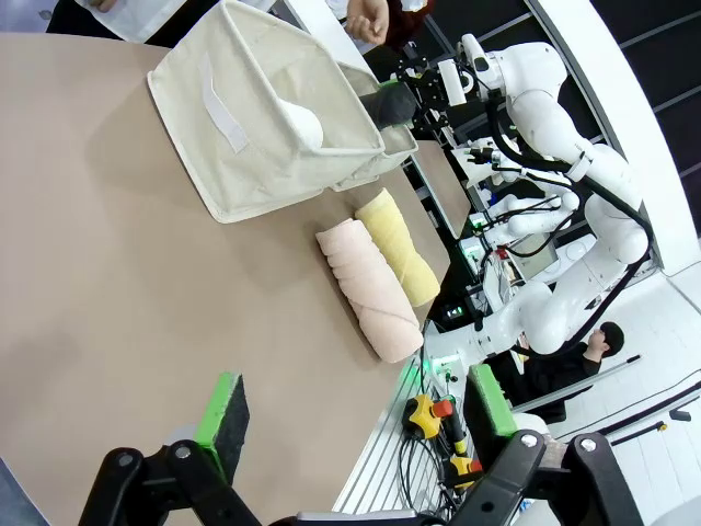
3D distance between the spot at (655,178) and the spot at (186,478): 15.8 ft.
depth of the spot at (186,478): 0.3 ft.
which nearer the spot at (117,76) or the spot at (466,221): The spot at (117,76).
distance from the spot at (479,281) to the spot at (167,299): 6.6 ft.
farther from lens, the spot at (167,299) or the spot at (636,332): The spot at (636,332).
